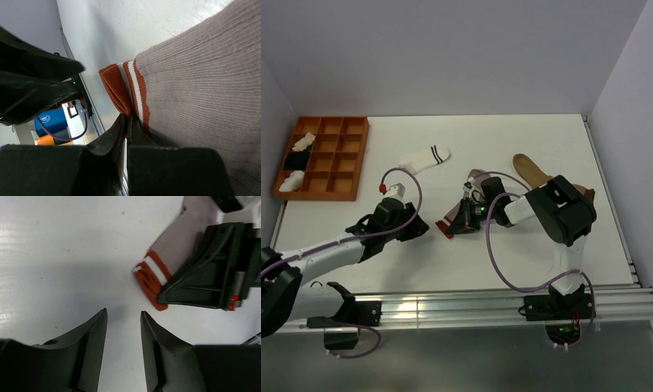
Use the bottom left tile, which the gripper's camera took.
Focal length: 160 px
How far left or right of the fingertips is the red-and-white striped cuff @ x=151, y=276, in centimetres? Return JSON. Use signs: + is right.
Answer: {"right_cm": 3}
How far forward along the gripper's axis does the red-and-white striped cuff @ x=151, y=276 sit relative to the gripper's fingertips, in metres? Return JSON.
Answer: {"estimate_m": 0.06}
